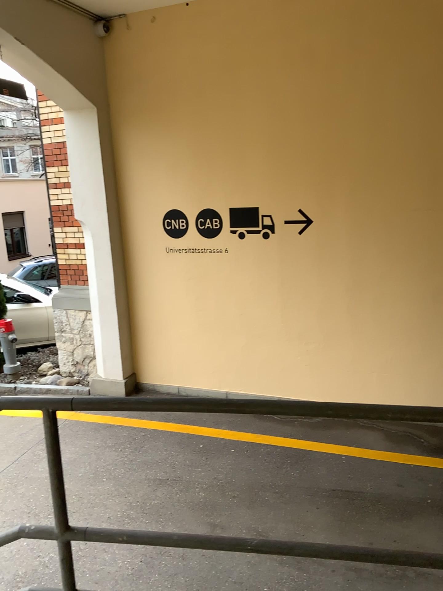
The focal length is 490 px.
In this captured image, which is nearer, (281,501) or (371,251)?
(281,501)

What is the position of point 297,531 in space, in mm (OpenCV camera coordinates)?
(560, 1757, 3561)

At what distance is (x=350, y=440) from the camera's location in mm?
4645

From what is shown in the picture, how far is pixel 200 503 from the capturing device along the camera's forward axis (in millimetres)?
3855

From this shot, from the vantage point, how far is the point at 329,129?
4.68 metres

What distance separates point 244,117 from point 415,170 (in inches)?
68.7

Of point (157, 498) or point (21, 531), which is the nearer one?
point (21, 531)

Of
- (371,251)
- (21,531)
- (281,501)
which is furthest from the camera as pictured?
(371,251)

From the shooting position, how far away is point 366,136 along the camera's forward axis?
458cm

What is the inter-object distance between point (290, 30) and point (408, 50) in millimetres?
1096

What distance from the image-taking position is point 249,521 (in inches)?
142

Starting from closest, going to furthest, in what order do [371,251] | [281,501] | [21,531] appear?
[21,531]
[281,501]
[371,251]

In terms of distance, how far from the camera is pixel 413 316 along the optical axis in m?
4.78

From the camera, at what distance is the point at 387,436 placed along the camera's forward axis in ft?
15.3

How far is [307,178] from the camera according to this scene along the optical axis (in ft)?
16.0

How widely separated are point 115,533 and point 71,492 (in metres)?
2.79

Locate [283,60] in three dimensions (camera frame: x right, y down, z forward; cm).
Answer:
(61, -220, 470)

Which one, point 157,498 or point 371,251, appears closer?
point 157,498

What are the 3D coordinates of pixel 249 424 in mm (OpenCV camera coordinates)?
(284, 1344, 4852)

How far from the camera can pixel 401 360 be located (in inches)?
193

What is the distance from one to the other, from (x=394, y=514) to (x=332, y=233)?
2577 millimetres

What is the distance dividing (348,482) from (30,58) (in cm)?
459

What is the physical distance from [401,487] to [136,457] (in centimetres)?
234
